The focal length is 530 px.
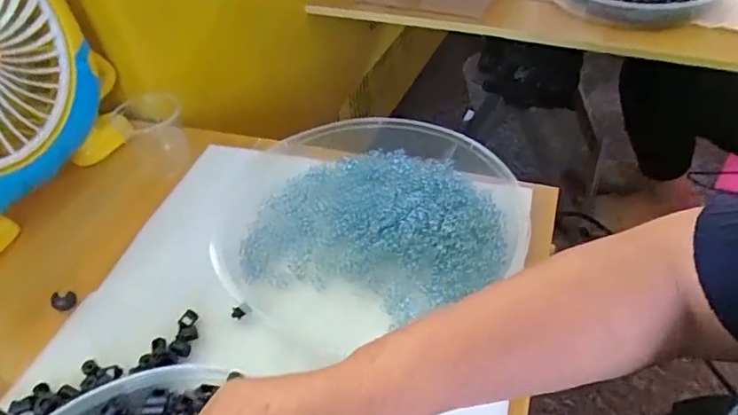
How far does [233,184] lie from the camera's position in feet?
1.65

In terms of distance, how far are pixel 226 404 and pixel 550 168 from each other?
1.44 meters

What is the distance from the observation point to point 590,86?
2.44 metres

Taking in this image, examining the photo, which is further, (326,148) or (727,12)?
(727,12)

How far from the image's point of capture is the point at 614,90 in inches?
97.81

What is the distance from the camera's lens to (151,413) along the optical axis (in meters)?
0.31

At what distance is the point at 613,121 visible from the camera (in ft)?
5.46

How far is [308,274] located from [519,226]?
0.18 metres

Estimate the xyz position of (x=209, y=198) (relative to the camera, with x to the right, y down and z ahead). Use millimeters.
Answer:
(-147, -9, 486)

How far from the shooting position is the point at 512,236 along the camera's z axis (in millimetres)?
423

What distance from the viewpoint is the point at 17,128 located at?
0.50m

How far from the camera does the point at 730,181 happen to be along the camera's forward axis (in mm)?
1460

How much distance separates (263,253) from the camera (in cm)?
43.0

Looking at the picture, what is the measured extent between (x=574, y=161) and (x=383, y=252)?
122.3 cm

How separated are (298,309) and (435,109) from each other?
1389 millimetres

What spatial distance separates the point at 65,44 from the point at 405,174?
1.244 ft

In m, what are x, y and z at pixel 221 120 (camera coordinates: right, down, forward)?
(-0.387, -0.229, 1.379)

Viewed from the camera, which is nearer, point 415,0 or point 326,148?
point 326,148

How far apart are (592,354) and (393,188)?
23.1 centimetres

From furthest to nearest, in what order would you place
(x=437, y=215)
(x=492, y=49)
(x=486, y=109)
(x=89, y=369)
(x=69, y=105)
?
(x=486, y=109)
(x=492, y=49)
(x=69, y=105)
(x=437, y=215)
(x=89, y=369)

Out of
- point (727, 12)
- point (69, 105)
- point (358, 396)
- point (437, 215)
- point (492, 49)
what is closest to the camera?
point (358, 396)

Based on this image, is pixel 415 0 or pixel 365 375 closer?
pixel 365 375

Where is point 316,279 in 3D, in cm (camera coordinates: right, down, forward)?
(-4.1, 5.6, 40.8)
